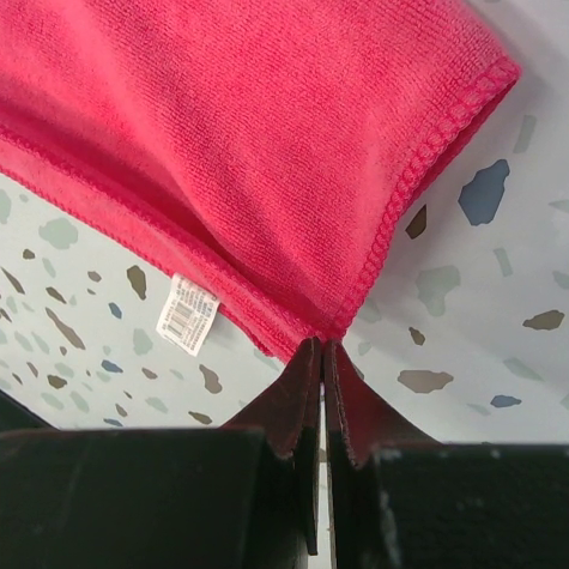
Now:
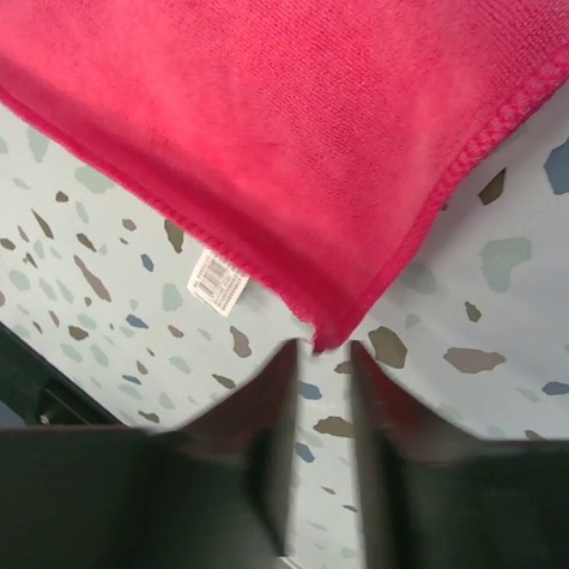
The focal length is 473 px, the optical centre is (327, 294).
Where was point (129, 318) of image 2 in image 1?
[104, 363]
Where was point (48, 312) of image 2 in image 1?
[26, 363]
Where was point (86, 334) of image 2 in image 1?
[65, 382]
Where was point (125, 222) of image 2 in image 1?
[90, 274]
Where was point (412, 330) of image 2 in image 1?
[366, 356]
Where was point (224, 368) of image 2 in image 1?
[199, 405]
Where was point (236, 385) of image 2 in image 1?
[213, 420]
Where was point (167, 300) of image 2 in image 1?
[137, 344]
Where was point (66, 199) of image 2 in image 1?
[33, 256]
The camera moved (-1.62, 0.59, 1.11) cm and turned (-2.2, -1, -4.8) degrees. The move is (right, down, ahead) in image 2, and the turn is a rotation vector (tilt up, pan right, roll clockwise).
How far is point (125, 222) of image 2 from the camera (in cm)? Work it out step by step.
Same point in image 1: (90, 274)
Lens distortion: small
Corrected for the turn = (90, 274) rotated by (2.2, 1, 4.8) degrees = (103, 237)
Disparity in x = 103 − 125 = -22 px
Pixels from centre = 103 − 327 = -224 px
Depth = (focal length × move right − pixels from centre × move ahead) / disparity = (473 × (-1.62) − (-224) × 1.11) / (-22) = (-766.26 − (-248.64)) / (-22) = -517.62 / (-22) = 23.5 cm
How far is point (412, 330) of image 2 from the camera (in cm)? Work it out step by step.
Same point in image 1: (366, 356)
Lens distortion: small
Corrected for the turn = (366, 356) rotated by (2.2, 1, 4.8) degrees = (370, 341)
Disparity in x = 370 − 412 = -42 px
Pixels from centre = 370 − 327 = 43 px
Depth = (focal length × move right − pixels from centre × move ahead) / disparity = (473 × (-1.62) − 43 × 1.11) / (-42) = (-766.26 − 47.73) / (-42) = -813.99 / (-42) = 19.4 cm
